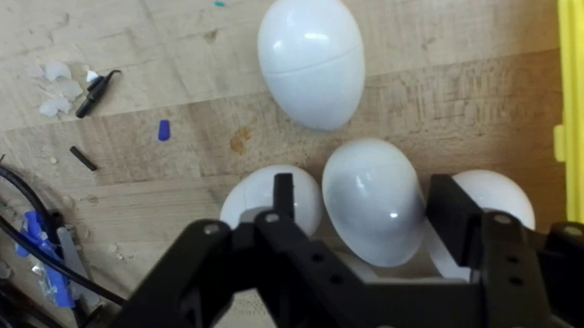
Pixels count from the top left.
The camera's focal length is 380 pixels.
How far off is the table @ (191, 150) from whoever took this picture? It's roughly 23.0 cm from the lens.
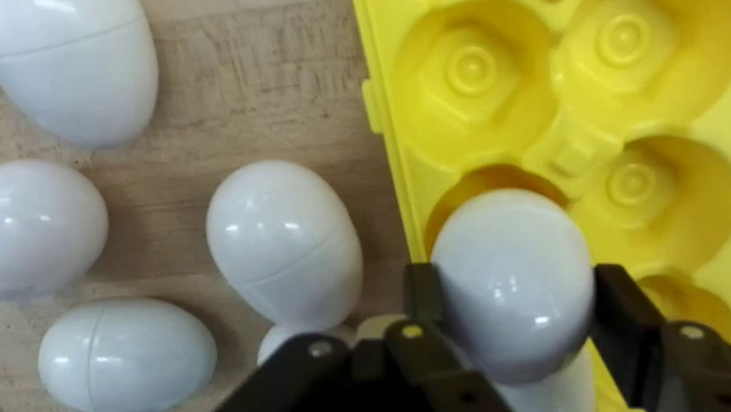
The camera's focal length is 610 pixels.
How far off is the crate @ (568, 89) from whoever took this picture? It's roughly 17.1 cm from the lens.
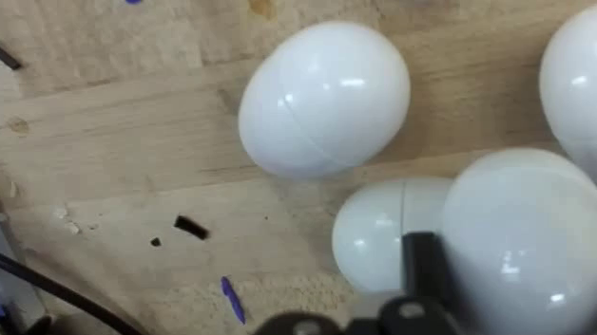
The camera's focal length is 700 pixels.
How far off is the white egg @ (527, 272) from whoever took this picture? It's roughly 14.3 cm from the lens.
